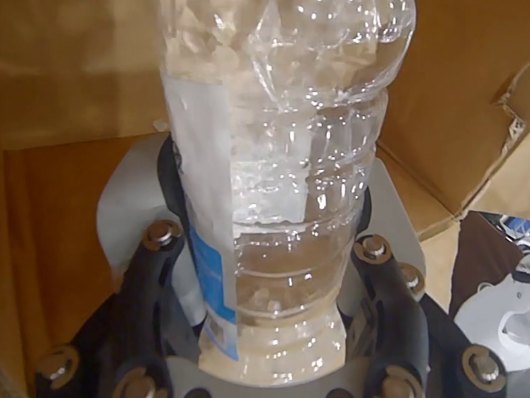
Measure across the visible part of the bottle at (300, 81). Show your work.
Actual span ≈ 5.5 cm
Endpoints: (165, 96), (397, 72)
Apparent span = √((397 - 165)² + (96 - 72)²) = 233 px
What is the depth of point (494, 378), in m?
0.065
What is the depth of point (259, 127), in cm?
7.6
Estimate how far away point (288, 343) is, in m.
0.105
